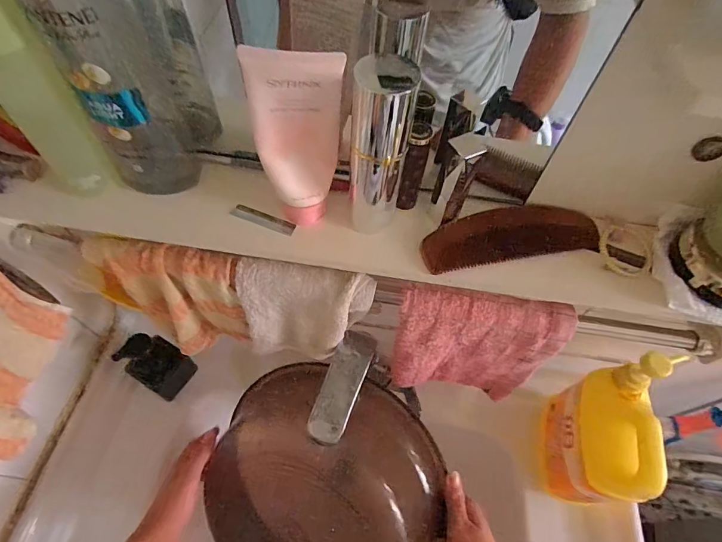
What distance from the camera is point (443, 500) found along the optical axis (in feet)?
1.59

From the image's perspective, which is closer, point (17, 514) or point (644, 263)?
point (644, 263)

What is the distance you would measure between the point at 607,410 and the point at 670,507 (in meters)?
0.87

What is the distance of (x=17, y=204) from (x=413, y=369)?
17.58 inches

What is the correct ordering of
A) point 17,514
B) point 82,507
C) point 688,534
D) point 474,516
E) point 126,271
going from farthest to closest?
point 688,534
point 82,507
point 17,514
point 474,516
point 126,271

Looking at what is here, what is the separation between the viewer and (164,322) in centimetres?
47.9

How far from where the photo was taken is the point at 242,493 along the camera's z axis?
54.8cm

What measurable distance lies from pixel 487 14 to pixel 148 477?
97.2 cm

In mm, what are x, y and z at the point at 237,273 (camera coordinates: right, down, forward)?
(-121, 2, 406)

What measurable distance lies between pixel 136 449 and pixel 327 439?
0.37 m

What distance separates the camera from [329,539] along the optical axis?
532 millimetres

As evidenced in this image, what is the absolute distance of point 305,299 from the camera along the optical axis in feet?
1.35

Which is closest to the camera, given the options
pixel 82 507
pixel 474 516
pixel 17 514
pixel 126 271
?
pixel 126 271

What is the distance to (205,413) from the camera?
0.68 m

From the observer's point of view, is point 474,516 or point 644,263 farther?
point 474,516

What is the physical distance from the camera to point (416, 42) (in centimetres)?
30.4

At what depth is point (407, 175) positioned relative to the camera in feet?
1.10

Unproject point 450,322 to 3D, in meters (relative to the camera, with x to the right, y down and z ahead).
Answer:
(0.089, 0.051, 0.414)

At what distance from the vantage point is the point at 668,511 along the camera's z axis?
1.04 m

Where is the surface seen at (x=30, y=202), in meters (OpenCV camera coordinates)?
(-0.325, -0.068, 0.409)

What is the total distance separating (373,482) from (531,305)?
0.31 meters

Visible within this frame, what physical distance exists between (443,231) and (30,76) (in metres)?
0.31

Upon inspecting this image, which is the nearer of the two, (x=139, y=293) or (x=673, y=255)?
(x=673, y=255)
